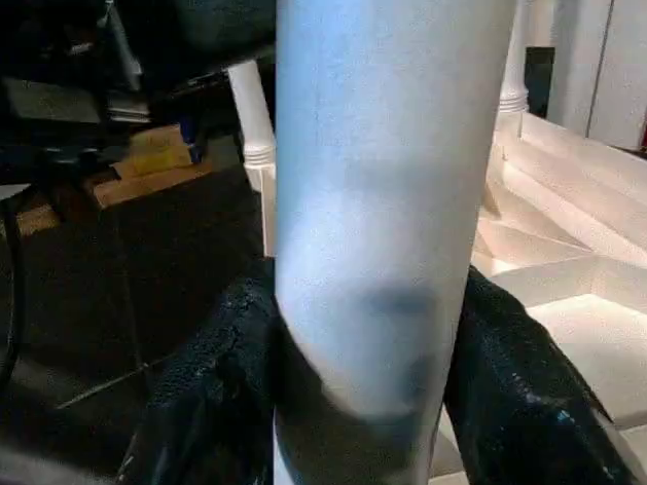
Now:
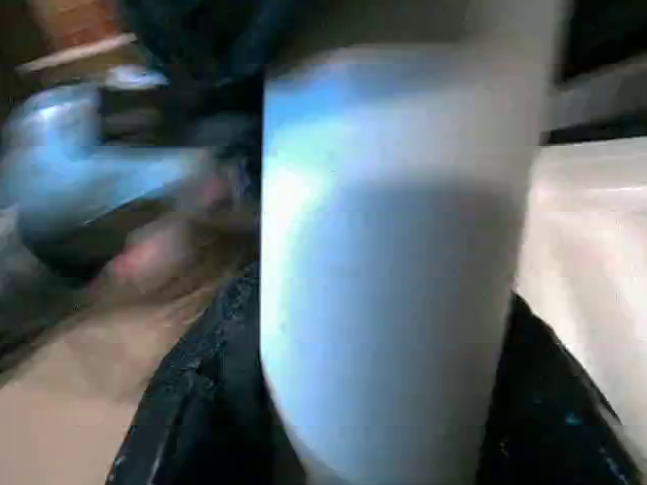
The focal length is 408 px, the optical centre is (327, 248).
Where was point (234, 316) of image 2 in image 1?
on the gripper
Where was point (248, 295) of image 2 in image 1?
on the gripper
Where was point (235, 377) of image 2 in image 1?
on the gripper
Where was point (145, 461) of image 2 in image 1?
on the gripper
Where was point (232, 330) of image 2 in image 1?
on the gripper
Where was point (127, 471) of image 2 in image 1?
on the gripper
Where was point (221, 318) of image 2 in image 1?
on the gripper
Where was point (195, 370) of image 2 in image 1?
on the gripper
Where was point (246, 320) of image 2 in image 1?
on the gripper
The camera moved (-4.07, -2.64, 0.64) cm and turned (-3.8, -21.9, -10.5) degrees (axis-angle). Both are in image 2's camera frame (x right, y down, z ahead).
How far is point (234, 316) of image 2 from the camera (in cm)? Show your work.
In image 1: it moves with the camera, so can't triangulate
Depth by eye ≈ 7.5 cm
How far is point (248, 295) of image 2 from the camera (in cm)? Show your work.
In image 1: it moves with the camera, so can't triangulate
Depth by eye ≈ 8.0 cm
